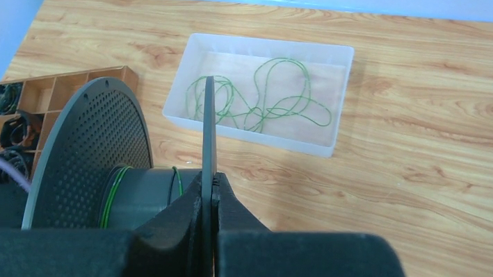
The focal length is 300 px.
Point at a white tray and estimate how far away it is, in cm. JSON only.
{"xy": [220, 55], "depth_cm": 59.4}
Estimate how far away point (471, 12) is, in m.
0.473
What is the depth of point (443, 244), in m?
0.402
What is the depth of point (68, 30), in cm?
74.5
